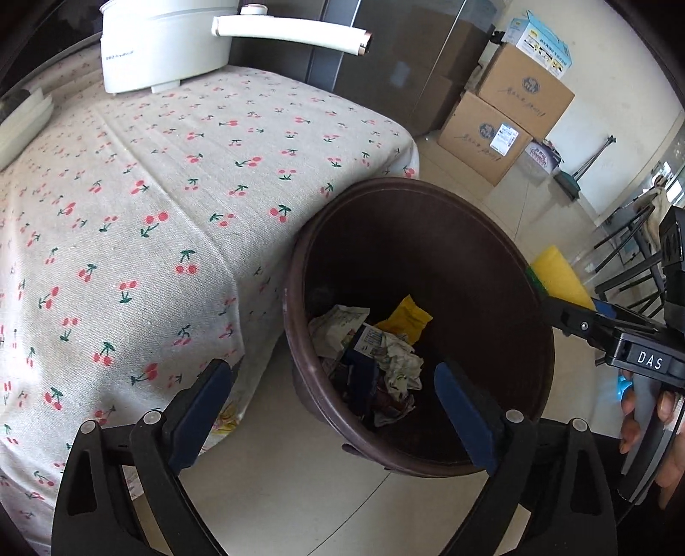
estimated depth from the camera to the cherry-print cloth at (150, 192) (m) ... 0.124
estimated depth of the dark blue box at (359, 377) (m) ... 0.341
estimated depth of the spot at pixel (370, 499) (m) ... 0.332
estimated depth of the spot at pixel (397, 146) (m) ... 0.226
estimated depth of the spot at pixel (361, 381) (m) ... 0.338
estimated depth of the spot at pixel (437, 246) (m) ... 0.297
